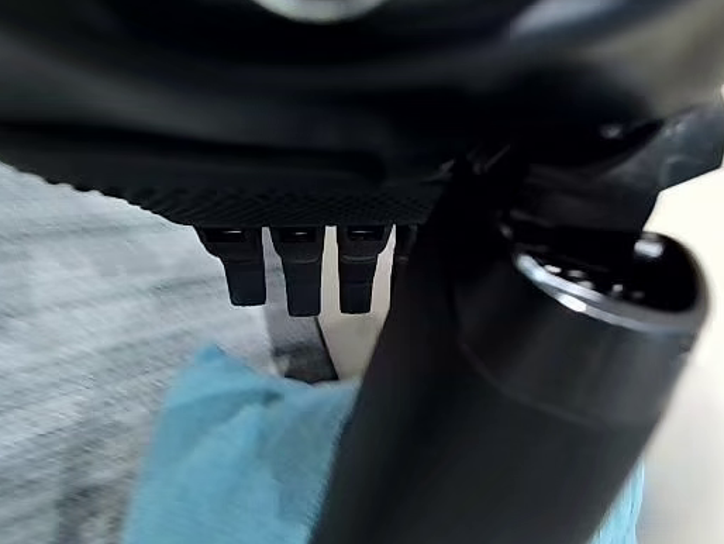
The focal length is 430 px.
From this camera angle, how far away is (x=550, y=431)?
70 millimetres

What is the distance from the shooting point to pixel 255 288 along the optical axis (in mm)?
153

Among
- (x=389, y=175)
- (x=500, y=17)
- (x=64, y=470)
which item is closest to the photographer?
(x=500, y=17)

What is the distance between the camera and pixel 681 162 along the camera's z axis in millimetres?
70

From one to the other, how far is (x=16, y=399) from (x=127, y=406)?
10.8 cm

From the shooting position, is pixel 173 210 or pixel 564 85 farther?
pixel 173 210

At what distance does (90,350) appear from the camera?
490 mm

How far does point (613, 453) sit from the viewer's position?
0.07 meters

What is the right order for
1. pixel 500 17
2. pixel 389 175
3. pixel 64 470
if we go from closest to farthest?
pixel 500 17 → pixel 389 175 → pixel 64 470

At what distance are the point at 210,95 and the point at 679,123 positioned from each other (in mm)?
67

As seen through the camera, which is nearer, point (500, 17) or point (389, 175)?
point (500, 17)

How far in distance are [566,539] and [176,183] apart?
0.09 meters

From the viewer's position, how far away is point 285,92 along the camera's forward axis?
55 mm

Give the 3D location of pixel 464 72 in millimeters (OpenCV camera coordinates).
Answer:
(12, -24, 53)

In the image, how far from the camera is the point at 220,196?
0.07 meters

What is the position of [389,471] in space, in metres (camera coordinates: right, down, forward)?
(0.005, 0.037, 0.080)

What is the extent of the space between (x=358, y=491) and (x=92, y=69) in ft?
0.27

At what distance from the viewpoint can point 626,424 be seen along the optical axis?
0.07m

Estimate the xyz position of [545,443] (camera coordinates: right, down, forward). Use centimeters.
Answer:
(3.0, 2.8, 7.1)

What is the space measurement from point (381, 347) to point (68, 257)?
0.55 metres

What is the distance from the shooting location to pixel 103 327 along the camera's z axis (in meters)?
0.50

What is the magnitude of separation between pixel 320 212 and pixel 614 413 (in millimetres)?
62
